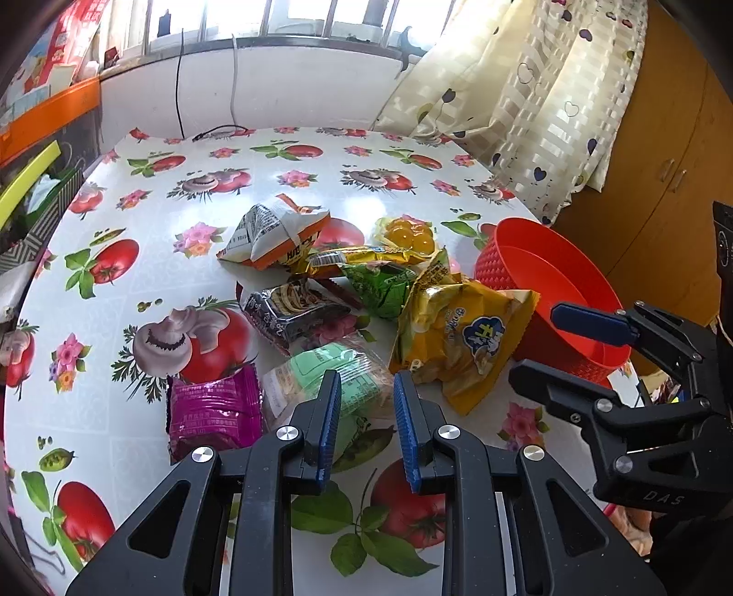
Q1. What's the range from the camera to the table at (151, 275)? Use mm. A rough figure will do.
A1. 207

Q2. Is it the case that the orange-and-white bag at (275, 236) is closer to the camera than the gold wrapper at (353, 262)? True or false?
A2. true

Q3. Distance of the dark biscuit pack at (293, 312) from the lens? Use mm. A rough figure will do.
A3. 187

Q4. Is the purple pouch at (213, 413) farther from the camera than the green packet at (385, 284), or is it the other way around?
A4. green packet

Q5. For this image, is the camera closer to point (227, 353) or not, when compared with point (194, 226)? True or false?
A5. true

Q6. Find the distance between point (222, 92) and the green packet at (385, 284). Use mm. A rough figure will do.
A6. 603

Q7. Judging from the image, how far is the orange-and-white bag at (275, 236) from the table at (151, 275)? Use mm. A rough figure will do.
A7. 137

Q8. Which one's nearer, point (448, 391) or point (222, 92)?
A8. point (448, 391)

